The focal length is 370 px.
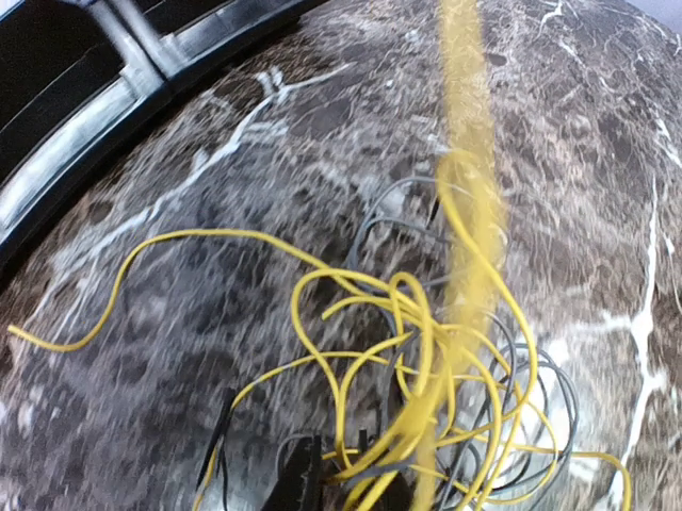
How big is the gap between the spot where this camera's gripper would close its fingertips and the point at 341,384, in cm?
3.7

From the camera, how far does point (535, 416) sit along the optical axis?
11.5cm

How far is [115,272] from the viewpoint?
0.15 m

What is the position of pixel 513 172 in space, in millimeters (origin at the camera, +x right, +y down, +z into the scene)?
(87, -40, 158)

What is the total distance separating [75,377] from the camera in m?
0.13

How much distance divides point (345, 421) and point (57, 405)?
12.9 cm

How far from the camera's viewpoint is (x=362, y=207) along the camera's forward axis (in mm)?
154

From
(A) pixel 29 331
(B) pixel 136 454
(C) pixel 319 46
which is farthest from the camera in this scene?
(C) pixel 319 46

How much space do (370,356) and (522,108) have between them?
15.9 centimetres

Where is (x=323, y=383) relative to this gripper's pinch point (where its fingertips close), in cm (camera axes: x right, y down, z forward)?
(-0.6, -0.9, 3.3)

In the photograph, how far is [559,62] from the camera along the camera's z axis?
19.5 cm

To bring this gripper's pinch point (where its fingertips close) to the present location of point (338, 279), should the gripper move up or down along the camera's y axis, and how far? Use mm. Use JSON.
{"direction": "up", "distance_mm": 45}

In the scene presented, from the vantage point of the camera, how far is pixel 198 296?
0.14 meters

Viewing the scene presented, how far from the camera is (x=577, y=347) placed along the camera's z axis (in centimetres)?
12.4

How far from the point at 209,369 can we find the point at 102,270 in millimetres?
73

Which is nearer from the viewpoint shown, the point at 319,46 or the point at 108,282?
the point at 108,282

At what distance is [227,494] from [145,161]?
0.532ft

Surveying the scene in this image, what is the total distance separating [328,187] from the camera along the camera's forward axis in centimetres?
15.8

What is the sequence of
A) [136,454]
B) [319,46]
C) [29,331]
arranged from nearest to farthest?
[136,454] < [29,331] < [319,46]

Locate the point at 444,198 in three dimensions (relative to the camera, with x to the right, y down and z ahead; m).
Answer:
(0.049, -0.025, 0.153)

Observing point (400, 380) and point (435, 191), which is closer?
point (400, 380)

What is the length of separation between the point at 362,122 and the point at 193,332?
125 mm

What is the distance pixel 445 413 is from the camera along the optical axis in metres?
0.11

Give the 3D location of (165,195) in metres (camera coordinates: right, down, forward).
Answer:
(-0.080, -0.030, 0.162)

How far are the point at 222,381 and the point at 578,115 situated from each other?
0.23m

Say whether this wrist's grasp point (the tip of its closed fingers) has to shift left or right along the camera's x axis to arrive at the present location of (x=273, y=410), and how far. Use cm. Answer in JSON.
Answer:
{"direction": "left", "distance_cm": 2.4}
